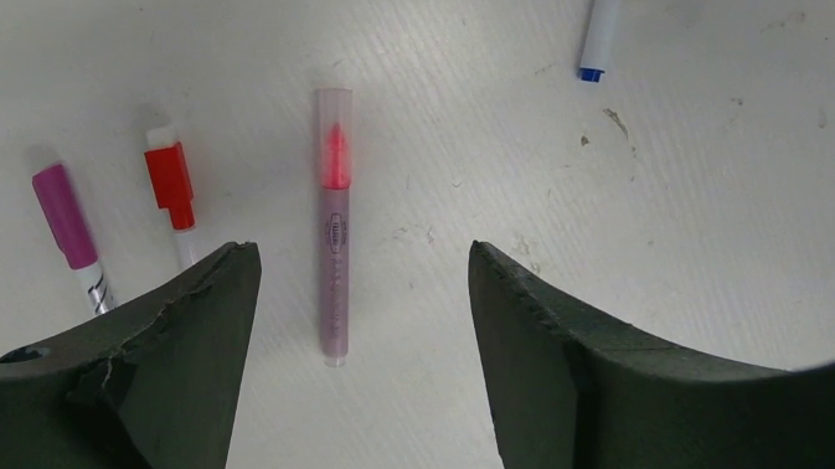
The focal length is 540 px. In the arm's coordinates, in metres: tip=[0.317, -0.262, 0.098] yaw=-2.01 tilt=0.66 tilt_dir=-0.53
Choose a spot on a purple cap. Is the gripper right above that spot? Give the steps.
Purple cap: at (55, 191)
Where the gripper would land: (351, 186)
Error right in the picture ≈ -0.114 m
Error up in the picture ≈ 0.001 m
Picture right, in the arm's axes = (cos(yaw), sin(yaw)) = (cos(-2.01), sin(-2.01)) = (-0.425, -0.905)
Picture up, in the arm's axes = (-sin(yaw), cos(yaw)) = (0.905, -0.425)
Move = error right × picture right + error up × picture up = -0.114 × (-0.425, -0.905) + 0.001 × (0.905, -0.425) = (0.049, 0.103) m
New position = tip + move = (0.317, -0.262) + (0.049, 0.103) = (0.366, -0.159) m
Length of the move = √(0.049² + 0.103²) = 0.114 m
Lined up (within 0.02 m)? 0.114 ≥ 0.02, so no
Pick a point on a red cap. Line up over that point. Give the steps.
Red cap: at (168, 169)
Where the gripper would land: (351, 186)
Error right in the picture ≈ -0.070 m
Error up in the picture ≈ 0.010 m
Picture right, in the arm's axes = (cos(yaw), sin(yaw)) = (cos(-2.01), sin(-2.01)) = (-0.425, -0.905)
Picture up, in the arm's axes = (-sin(yaw), cos(yaw)) = (0.905, -0.425)
Move = error right × picture right + error up × picture up = -0.070 × (-0.425, -0.905) + 0.010 × (0.905, -0.425) = (0.039, 0.059) m
New position = tip + move = (0.317, -0.262) + (0.039, 0.059) = (0.356, -0.203) m
Length of the move = √(0.039² + 0.059²) = 0.071 m
Lined up to begin with (within 0.02 m)? 0.071 ≥ 0.02, so no
